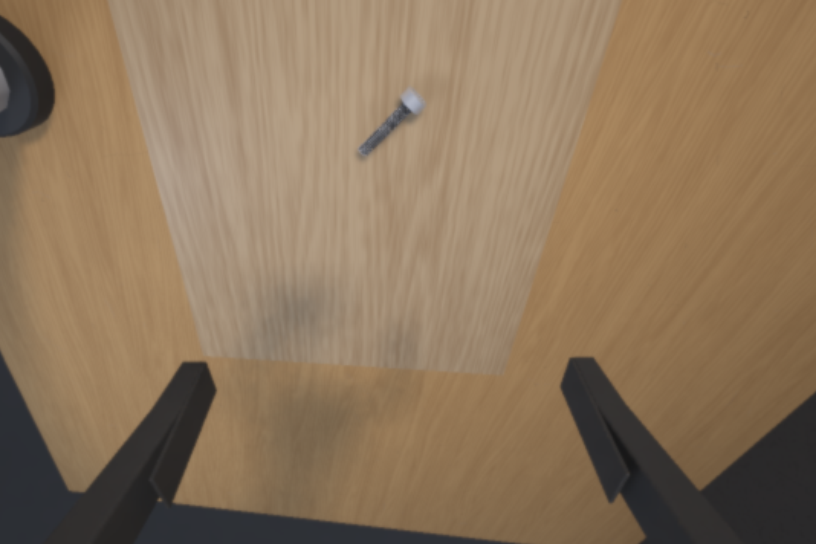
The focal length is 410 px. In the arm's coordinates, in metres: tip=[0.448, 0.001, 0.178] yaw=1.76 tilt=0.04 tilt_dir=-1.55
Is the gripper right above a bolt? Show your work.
Bolt: at (393, 119)
Spot straight below the gripper: (397, 131)
Offset right in the picture: about -0.002 m
Offset up in the picture: about 0.014 m
Picture right, in the arm's axes = (cos(yaw), sin(yaw)) = (cos(1.76), sin(1.76)) = (-0.188, 0.982)
Picture up, in the arm's axes = (-sin(yaw), cos(yaw)) = (-0.982, -0.188)
Move = offset right * picture right + offset up * picture up = -0.002 * (-0.188, 0.982) + 0.014 * (-0.982, -0.188) = (-0.013, -0.005) m
Target = tip + move = (0.448, 0.001) + (-0.013, -0.005) = (0.435, -0.004) m
Distance to move = sqrt((-0.013)^2 + (-0.005)^2) = 0.014 m
Lined up (within 0.02 m)? 0.014 < 0.02, so yes
